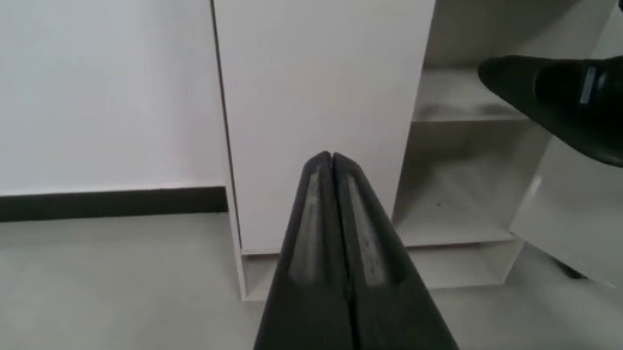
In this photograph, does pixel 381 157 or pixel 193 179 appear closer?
pixel 381 157

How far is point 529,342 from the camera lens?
0.612 m

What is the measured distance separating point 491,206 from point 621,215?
196mm

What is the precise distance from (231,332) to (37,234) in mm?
424

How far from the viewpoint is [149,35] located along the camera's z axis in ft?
1.903

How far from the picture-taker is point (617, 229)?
0.492 meters

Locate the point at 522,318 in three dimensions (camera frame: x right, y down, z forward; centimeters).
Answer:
(34.7, 23.7, 64.6)

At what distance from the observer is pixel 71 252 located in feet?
2.243

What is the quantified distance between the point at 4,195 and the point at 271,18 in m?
0.665

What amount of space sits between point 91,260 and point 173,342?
9.02 inches

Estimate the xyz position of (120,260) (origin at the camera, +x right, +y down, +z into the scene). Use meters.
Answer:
(-0.338, 0.152, 0.676)

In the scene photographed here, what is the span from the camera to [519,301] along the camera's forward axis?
67.1 centimetres

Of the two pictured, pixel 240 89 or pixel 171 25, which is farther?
pixel 171 25

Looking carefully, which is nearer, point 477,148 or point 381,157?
point 381,157

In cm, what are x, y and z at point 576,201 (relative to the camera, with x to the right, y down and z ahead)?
(35.1, 3.6, 52.6)

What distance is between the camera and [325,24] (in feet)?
1.279

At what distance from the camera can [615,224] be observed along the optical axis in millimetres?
494

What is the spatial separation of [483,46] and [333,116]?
1.196 feet

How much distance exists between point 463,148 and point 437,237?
26.0 cm

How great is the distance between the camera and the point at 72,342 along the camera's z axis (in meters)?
0.564

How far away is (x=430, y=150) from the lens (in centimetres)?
78.2
